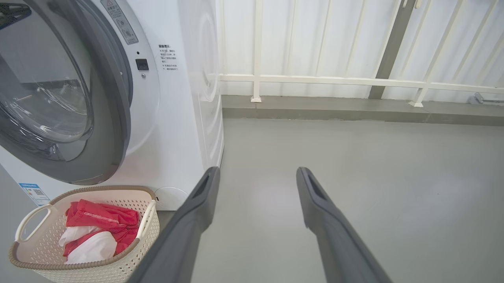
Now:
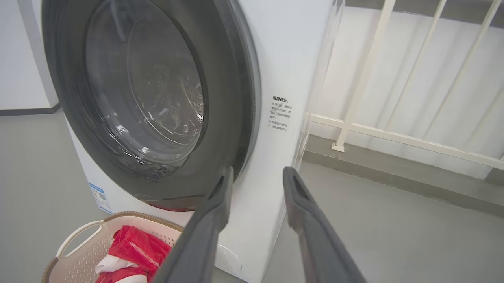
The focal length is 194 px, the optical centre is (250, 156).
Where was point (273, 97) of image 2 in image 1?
[159, 46]
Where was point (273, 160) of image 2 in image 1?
[177, 98]
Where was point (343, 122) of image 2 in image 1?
[253, 75]
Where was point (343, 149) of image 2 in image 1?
[260, 100]
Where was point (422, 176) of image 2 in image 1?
[322, 105]
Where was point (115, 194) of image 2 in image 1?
[52, 182]
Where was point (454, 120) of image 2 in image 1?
[336, 55]
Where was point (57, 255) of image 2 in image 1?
[16, 240]
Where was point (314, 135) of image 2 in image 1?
[236, 94]
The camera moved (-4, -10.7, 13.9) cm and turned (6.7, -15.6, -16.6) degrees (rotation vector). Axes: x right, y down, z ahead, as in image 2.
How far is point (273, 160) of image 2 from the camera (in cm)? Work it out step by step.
Match in image 1: (177, 98)
Lens distortion: small
With the camera's turn undone = (177, 98) rotated by (-6.7, 15.6, 16.6) degrees = (248, 114)
Shift in y = 114 - 160 = -46 px
Pixels from centre = 114 - 156 = -42 px
Depth = (focal length · move down - pixels from centre · move ahead) / shift = (194 · (-10.7) - (-42) · 13.9) / (-46) = (-2075.8 - (-583.8)) / (-46) = -1492 / (-46) = 32.4 cm
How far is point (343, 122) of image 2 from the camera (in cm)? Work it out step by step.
Match in image 1: (253, 75)
Lens distortion: small
With the camera's turn undone = (253, 75) rotated by (-6.7, 15.6, 16.6) degrees = (326, 108)
Shift in x = 326 - 343 = -17 px
Pixels from centre = 326 - 250 = 76 px
Depth = (focal length · move right - pixels from centre · move ahead) / shift = (194 · (-4) - 76 · 13.9) / (-17) = (-776 - 1056.4) / (-17) = -1832.4 / (-17) = 107.8 cm
